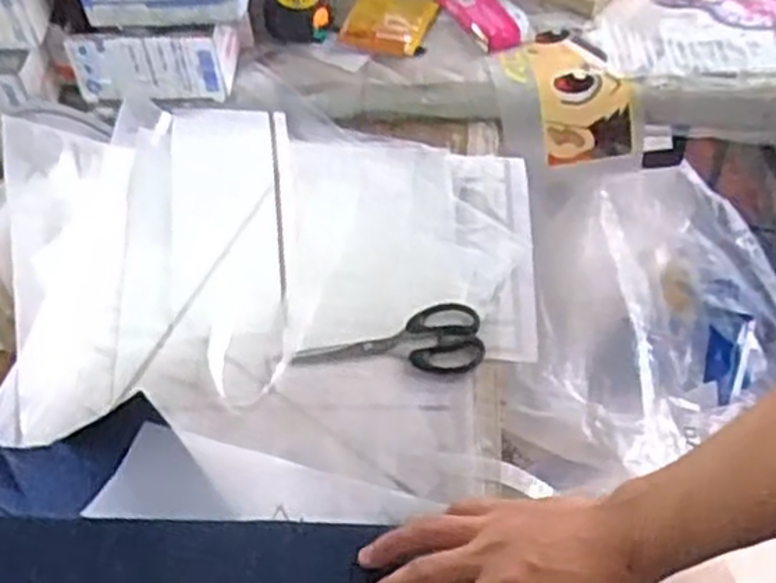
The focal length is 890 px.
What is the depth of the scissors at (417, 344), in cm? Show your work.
Edge pixels: (289, 365), (479, 315)
Real size across the view ≈ 17.4 cm
Size in pixels = √((479 − 289)² + (365 − 315)²) = 196 px
Distance from the camera = focal length × real size / size in pixels = 890 × 17.4 / 196 = 79.0 cm
